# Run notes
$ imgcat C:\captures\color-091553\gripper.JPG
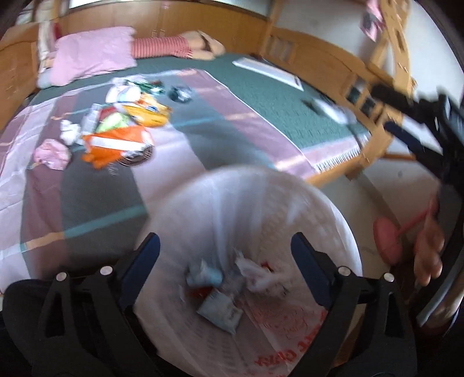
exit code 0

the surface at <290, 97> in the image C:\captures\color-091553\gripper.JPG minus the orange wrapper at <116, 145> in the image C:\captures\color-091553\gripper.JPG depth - 52 cm
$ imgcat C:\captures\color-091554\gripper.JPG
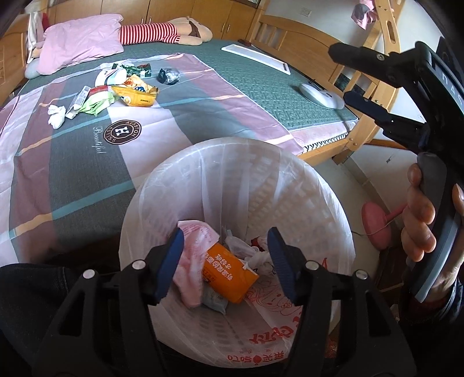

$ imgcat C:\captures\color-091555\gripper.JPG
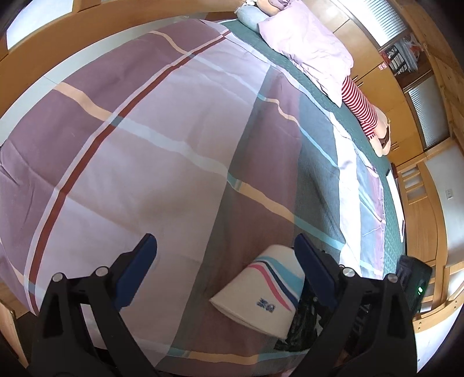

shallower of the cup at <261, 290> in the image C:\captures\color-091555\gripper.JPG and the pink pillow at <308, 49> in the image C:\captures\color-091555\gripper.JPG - the cup
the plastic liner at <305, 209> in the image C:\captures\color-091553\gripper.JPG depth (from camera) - 26 cm
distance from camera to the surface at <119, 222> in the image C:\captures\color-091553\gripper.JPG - 23 cm
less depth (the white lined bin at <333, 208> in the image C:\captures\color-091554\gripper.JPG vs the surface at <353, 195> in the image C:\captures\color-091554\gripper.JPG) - the white lined bin at <333, 208> in the image C:\captures\color-091554\gripper.JPG
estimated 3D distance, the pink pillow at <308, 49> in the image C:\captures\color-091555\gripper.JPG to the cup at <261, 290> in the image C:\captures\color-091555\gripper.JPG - 79 cm
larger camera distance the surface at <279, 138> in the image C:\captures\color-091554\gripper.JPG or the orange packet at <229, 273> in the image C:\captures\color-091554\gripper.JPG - the surface at <279, 138> in the image C:\captures\color-091554\gripper.JPG
